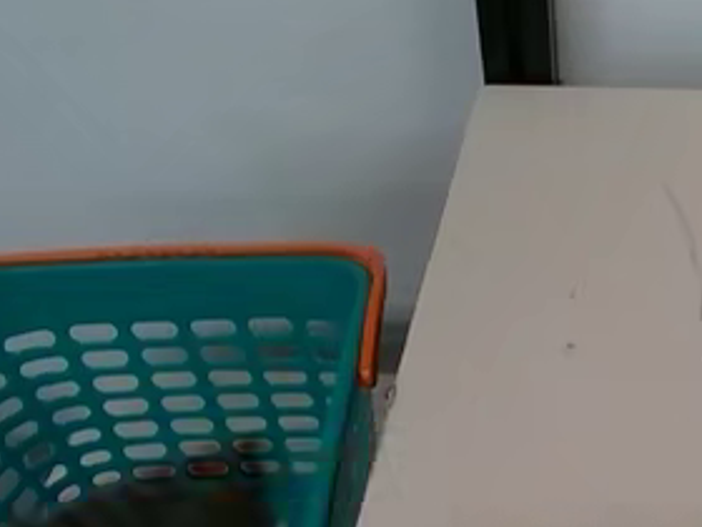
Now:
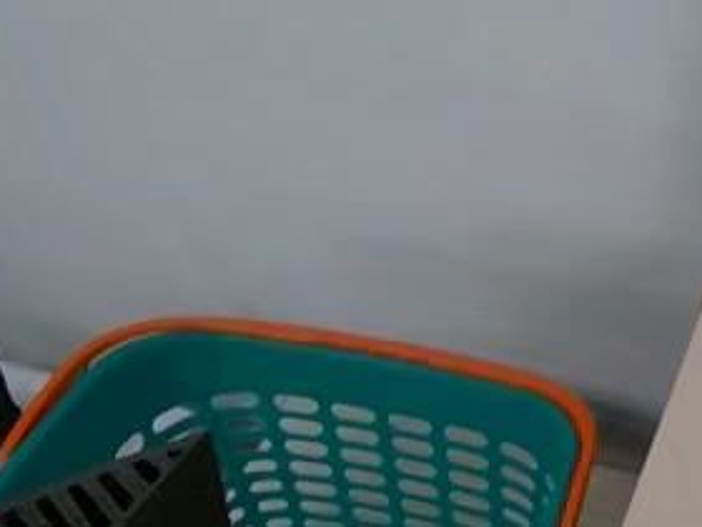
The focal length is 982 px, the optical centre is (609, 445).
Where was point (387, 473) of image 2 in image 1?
[204, 391]
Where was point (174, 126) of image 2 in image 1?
out of view
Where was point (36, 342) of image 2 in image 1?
out of view
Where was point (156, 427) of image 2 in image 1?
out of view
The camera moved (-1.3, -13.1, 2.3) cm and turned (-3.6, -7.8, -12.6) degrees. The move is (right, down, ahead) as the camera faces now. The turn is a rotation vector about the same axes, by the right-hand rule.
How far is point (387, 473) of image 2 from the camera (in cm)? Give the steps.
Same point in image 1: (204, 391)
Lens distortion: small
With the camera's turn undone = (204, 391) rotated by (3.6, 7.8, 12.6) degrees = (376, 263)
Disparity in y = 263 - 473 = -210 px
Pixels from centre = 263 - 445 = -182 px
Depth = (focal length × move down - pixels from centre × move ahead) / disparity = (982 × (-13.1) - (-182) × 2.3) / (-210) = (-12864.2 - (-418.6)) / (-210) = -12445.6 / (-210) = 59.3 cm
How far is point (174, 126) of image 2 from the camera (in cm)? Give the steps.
Same point in image 1: out of view, so can't triangulate
Depth by eye ≈ 65.2 cm
